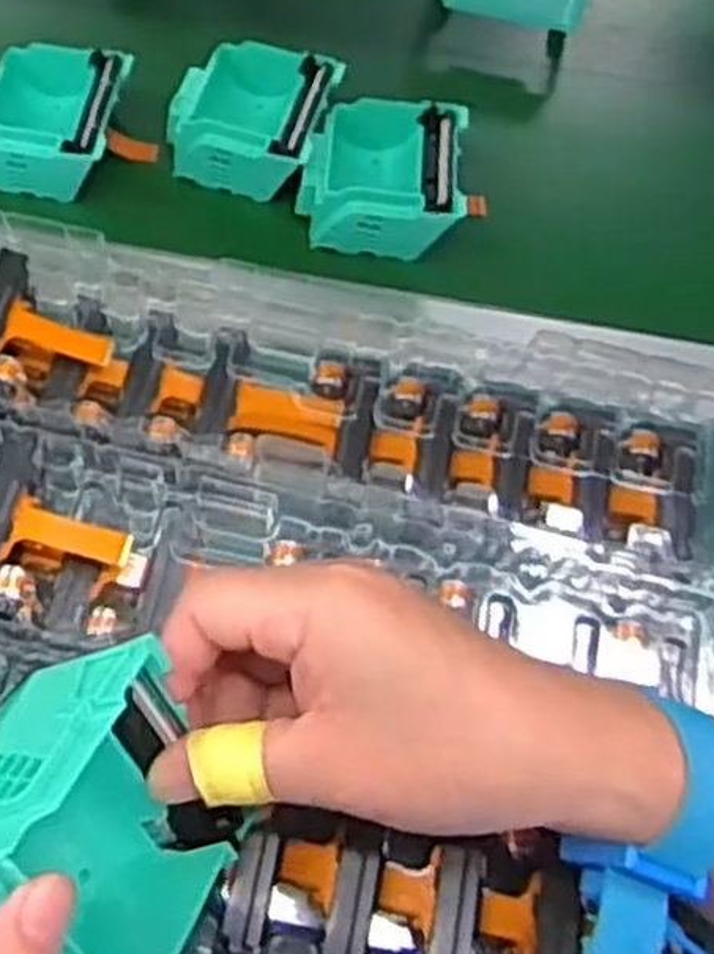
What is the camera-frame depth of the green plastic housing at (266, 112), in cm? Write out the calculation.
Edge pixels: (275, 46), (209, 189)
True size parallel to the image plane ~ 8.4 cm
Apparent size = sqrt((275 - 209)**2 + (189 - 46)**2) = 157 px
Focal length ~ 1070 px
Depth = focal length * true size / apparent size = 1070 * 8.4 / 157 = 57.2 cm
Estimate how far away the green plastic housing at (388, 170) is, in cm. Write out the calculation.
Edge pixels: (293, 206), (482, 206)
True size parallel to the image plane ~ 9.7 cm
Apparent size = 482 - 293 = 189 px
Depth = focal length * true size / apparent size = 1070 * 9.7 / 189 = 54.9 cm
